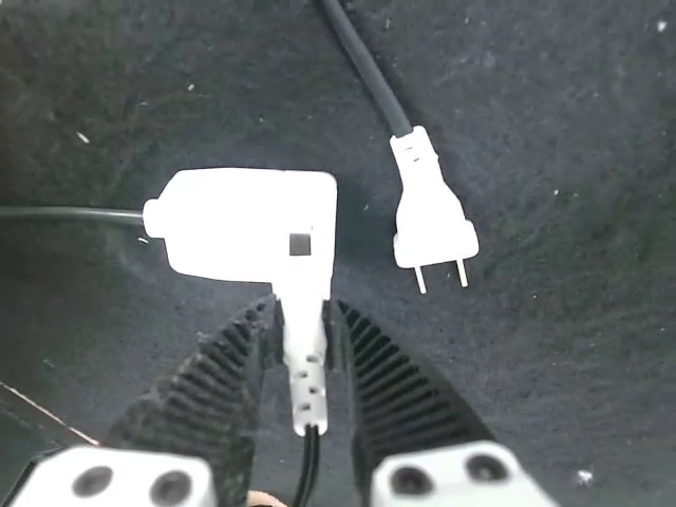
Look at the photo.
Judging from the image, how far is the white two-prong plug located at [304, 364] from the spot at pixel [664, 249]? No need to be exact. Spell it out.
Four inches

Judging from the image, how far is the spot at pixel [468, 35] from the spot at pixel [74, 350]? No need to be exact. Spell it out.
Seven inches

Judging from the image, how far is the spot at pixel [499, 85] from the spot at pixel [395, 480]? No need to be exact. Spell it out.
Four inches

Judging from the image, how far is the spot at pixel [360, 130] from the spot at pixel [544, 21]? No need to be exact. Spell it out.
Two inches

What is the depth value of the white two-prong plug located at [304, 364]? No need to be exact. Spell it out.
Five inches

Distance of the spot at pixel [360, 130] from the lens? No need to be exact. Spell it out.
Five inches

